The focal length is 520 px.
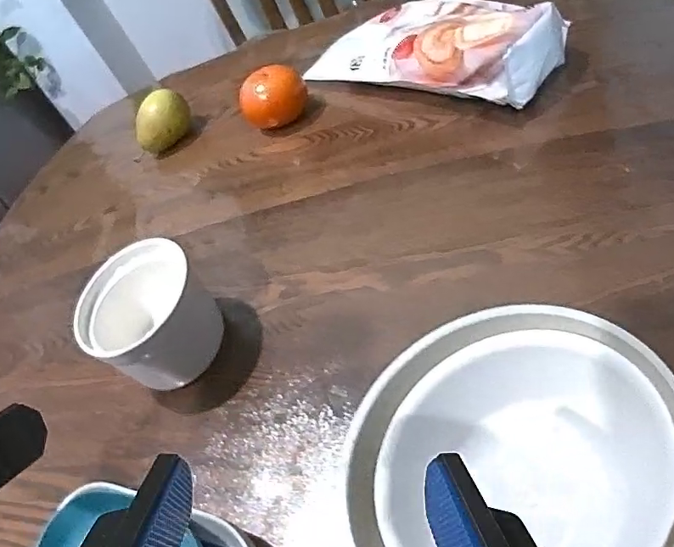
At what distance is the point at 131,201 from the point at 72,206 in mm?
101

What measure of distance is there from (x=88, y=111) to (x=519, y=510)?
155.4 centimetres

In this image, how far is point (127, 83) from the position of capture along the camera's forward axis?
136.5cm

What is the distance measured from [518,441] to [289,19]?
123.2cm

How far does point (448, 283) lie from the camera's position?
0.988ft

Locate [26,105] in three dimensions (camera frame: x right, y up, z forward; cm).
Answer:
(-88.0, 51.0, 126.6)

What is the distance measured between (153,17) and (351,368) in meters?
1.426

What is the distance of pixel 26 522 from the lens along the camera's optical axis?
28.7 cm

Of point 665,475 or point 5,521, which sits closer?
point 665,475

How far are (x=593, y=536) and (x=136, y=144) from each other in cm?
56.7

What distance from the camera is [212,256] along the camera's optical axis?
38.5 centimetres

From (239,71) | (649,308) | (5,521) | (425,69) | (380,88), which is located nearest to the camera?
(649,308)

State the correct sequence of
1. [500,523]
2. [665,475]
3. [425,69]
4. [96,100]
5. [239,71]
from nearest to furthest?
[500,523], [665,475], [425,69], [239,71], [96,100]

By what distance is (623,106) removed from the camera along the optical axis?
349 millimetres

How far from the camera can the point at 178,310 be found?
276 millimetres

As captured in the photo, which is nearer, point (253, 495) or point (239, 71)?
point (253, 495)

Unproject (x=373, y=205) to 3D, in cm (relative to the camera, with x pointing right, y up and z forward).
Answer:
(2.5, 4.7, 36.2)

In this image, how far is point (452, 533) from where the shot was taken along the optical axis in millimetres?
96

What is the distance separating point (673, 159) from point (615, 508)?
0.807ft

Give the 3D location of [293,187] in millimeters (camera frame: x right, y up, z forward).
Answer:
(-33, 67, 403)

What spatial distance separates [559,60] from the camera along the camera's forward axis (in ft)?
1.260

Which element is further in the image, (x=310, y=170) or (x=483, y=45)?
(x=310, y=170)

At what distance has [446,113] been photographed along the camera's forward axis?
0.402 metres
